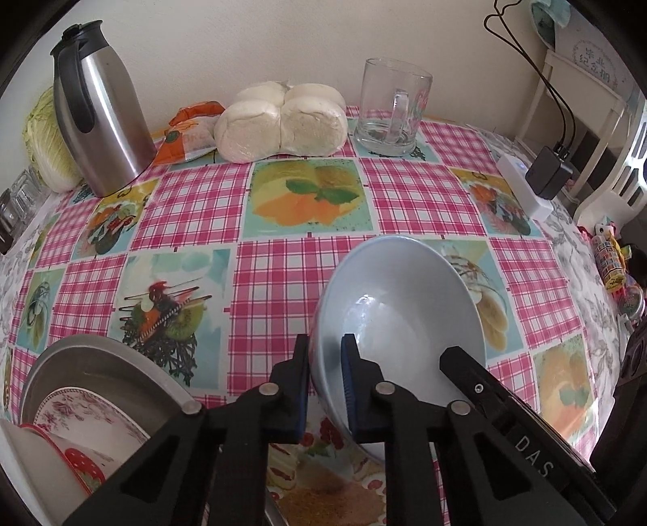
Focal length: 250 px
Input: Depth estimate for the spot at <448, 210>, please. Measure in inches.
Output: 9.1in
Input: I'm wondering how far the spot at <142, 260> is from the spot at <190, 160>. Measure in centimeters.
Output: 15.2cm
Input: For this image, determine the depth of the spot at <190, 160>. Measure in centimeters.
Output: 26.0cm
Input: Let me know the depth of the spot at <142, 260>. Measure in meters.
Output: 0.191m
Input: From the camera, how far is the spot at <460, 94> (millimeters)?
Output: 349mm
